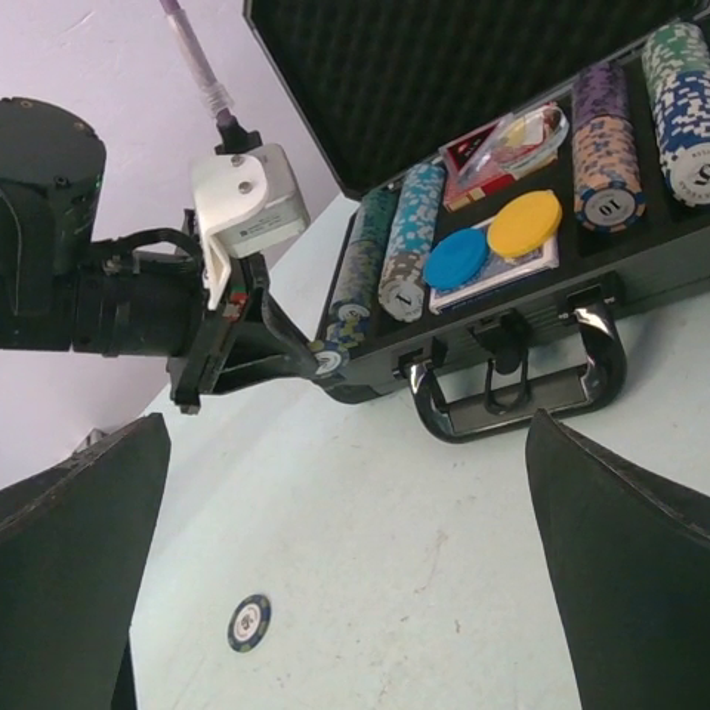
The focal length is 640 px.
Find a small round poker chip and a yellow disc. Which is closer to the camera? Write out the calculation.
Small round poker chip: at (247, 624), depth ≈ 45.2 cm
Yellow disc: at (527, 222), depth ≈ 40.3 cm
Compare the depths: 40.3 < 45.2
Closer to the camera: yellow disc
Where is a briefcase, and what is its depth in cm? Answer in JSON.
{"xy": [408, 74], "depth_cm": 54.7}
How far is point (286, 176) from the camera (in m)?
0.283
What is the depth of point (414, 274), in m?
0.463
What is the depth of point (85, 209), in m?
0.273
